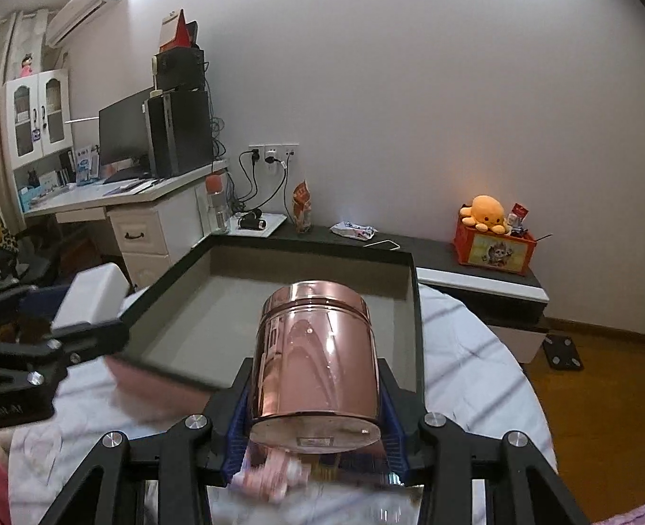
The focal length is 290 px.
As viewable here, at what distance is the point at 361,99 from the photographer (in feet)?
3.525

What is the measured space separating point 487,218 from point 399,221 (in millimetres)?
418

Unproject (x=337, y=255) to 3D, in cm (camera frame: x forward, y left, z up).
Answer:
(36.8, -1.8, 0.9)

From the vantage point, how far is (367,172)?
1.221 metres

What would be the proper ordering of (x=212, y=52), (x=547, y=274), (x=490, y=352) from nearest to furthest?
1. (x=490, y=352)
2. (x=212, y=52)
3. (x=547, y=274)

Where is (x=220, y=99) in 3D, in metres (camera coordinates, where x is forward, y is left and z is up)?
(1.188, 0.474, 0.797)

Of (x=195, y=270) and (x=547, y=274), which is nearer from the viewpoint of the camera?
(x=195, y=270)

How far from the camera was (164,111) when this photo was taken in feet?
3.044

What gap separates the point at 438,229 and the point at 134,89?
1.839m

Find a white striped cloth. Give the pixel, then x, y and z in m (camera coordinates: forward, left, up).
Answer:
(470, 348), at (0.275, -0.160, -0.088)

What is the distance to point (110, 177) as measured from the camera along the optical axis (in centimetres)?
130.3

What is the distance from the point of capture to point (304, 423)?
3.02 inches

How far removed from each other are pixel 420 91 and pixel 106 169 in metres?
1.856

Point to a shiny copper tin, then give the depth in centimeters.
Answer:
[316,352], 8.8 centimeters

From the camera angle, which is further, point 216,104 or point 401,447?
point 216,104

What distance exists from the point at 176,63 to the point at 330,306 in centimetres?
130.2

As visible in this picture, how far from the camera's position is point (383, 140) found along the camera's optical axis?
1.139m

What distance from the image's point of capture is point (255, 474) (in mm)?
150

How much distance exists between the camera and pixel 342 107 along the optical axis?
3.638ft
